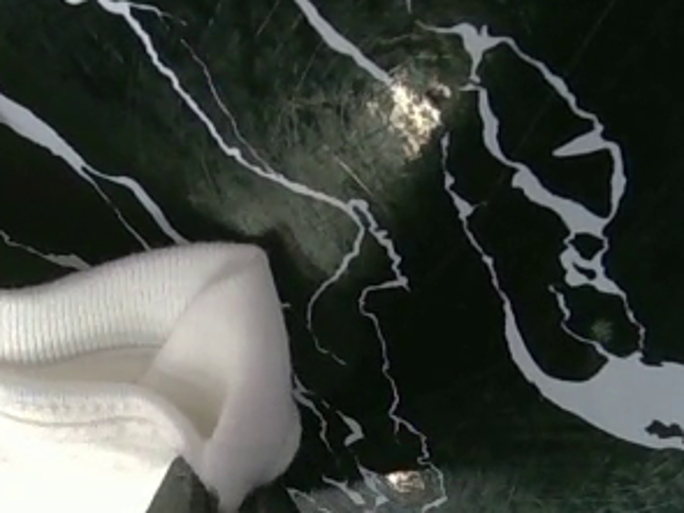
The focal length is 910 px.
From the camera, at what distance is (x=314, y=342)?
12.9 centimetres

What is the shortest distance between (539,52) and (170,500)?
7.0 cm

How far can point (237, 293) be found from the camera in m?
0.126

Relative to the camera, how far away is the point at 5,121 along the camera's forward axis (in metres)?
0.131

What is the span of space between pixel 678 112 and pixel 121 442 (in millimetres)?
95

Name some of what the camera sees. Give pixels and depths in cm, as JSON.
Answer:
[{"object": "ribbed collar", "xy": [66, 323], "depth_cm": 13.9}]

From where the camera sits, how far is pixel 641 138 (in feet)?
0.325

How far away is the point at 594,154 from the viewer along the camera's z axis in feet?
0.333

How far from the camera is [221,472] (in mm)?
132

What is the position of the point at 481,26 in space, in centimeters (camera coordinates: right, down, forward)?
(1.4, -2.4, 10.0)

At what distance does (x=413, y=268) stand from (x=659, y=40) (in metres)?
0.038

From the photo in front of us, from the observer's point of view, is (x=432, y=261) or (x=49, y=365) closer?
(x=432, y=261)

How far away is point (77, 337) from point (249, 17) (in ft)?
0.196

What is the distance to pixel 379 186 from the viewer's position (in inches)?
4.46

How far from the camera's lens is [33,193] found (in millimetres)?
136

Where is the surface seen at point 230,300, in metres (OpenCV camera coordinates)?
(-0.016, 0.006, 0.127)

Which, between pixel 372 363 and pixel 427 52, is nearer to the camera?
pixel 427 52
